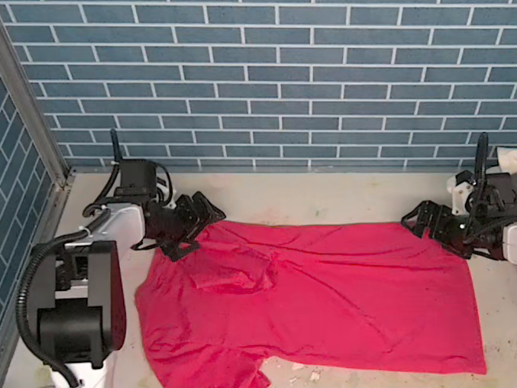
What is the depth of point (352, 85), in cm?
110.5
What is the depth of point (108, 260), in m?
0.631
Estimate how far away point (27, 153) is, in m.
1.153
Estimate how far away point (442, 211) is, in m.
0.991
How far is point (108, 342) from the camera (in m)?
0.625
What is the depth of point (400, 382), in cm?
93.2
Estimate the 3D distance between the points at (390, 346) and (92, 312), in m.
0.532
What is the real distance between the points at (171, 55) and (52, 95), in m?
0.270
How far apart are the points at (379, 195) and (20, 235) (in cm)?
73.9
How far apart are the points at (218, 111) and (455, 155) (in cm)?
52.7
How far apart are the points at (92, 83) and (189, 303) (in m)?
0.475
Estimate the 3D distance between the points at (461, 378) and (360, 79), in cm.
57.9
